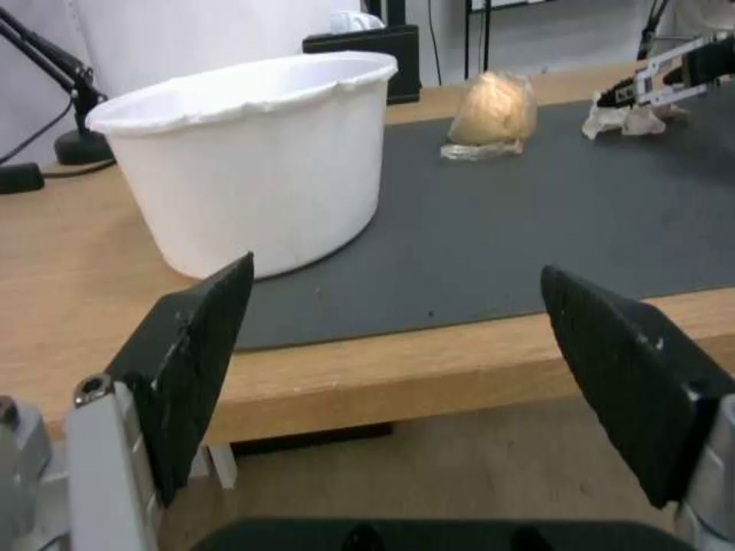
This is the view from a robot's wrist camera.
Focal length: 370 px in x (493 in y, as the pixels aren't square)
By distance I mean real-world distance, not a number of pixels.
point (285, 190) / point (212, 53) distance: 0.62 m
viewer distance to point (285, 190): 0.23 m
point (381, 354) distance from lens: 0.21 m
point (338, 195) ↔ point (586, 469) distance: 1.04 m
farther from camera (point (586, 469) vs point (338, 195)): Point (586, 469)
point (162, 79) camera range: 0.74 m
